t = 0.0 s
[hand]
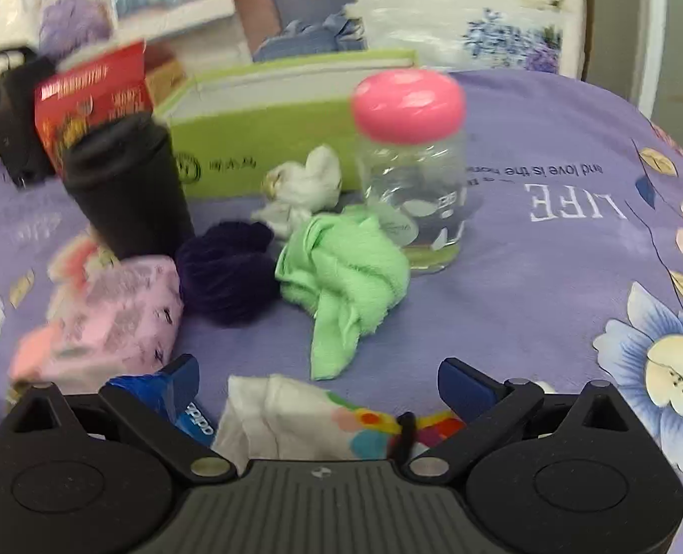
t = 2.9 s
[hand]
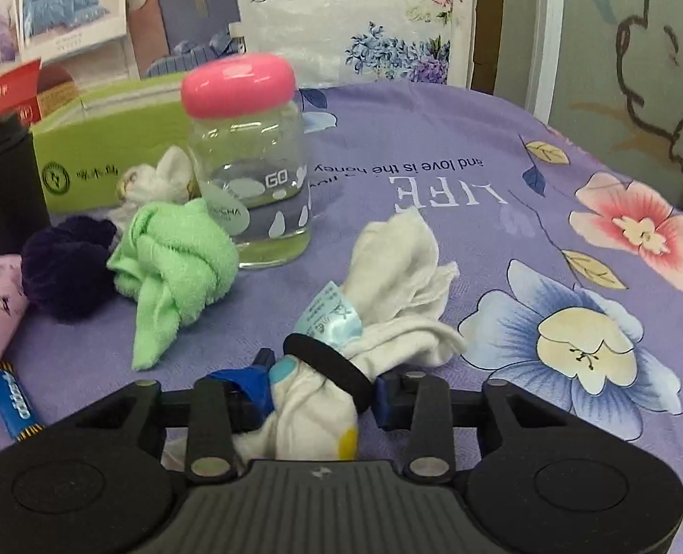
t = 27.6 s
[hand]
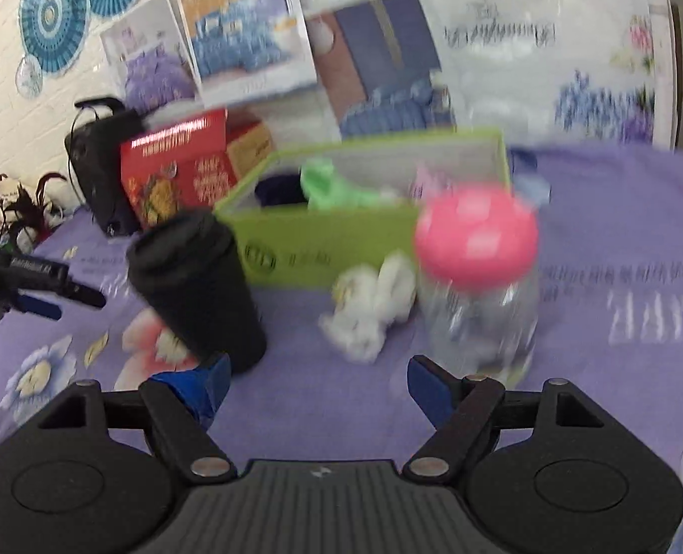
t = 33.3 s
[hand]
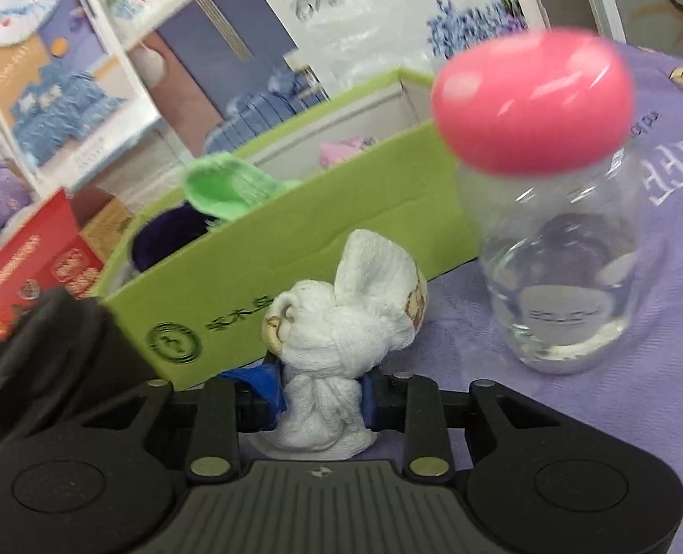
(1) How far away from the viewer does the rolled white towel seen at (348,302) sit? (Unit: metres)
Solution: 0.125
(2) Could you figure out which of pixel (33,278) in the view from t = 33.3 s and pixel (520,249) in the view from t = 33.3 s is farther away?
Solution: pixel (33,278) in the view from t = 33.3 s
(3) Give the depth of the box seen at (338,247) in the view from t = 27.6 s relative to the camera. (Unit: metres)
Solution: 0.309
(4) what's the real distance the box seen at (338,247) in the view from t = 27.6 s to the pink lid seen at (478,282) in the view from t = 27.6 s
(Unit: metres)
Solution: 0.162
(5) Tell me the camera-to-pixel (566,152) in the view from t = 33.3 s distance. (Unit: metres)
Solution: 0.077
